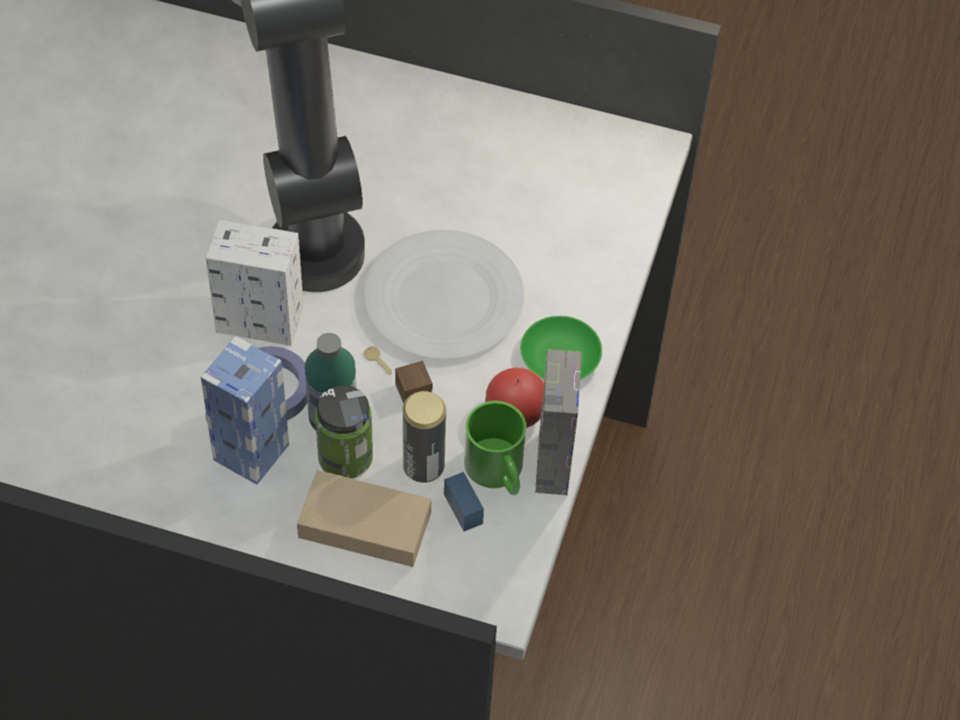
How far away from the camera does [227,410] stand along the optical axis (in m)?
2.356

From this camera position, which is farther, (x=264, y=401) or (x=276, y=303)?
(x=276, y=303)

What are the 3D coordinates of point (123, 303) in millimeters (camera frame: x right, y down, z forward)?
(-470, -75, 2618)

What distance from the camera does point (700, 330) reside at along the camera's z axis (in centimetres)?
356.8

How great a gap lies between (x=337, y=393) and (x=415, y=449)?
11.6cm

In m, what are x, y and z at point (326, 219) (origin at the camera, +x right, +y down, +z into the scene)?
(-0.198, -0.181, 2.556)

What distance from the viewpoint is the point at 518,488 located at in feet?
7.922

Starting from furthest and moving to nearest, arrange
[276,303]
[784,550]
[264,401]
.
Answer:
[784,550]
[276,303]
[264,401]

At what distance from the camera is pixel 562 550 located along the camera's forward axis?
3304 millimetres

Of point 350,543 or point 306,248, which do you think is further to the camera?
point 306,248

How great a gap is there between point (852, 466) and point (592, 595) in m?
0.524

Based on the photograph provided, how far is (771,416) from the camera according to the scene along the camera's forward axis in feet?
11.378

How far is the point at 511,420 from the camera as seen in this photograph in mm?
2464

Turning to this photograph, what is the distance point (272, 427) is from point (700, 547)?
3.654 ft

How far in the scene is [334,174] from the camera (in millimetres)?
2500

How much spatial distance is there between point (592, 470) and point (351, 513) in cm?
104.8

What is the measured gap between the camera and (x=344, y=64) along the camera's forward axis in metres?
2.871
